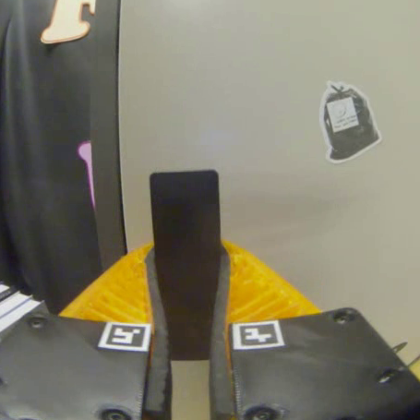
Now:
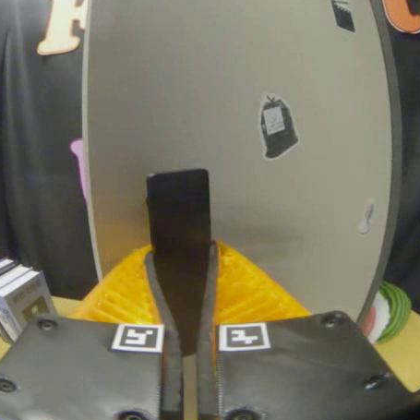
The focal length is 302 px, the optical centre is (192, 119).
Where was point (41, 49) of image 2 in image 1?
[45, 37]
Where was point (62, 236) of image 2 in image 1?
[68, 250]
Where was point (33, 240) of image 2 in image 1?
[35, 252]
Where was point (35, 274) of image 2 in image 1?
[34, 305]
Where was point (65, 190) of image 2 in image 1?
[71, 198]
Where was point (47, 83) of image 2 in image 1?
[52, 76]
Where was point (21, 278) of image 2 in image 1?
[17, 310]
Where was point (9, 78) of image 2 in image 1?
[9, 71]
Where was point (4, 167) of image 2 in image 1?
[1, 170]
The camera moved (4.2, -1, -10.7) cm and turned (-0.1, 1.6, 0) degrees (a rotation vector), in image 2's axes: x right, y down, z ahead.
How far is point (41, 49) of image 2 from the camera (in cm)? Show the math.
In image 1: (45, 37)
Lens distortion: too large to triangulate
Depth by eye ≈ 80.8 cm
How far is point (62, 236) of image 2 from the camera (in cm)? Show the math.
In image 1: (68, 250)
Lens distortion: too large to triangulate
Depth by eye ≈ 68.7 cm
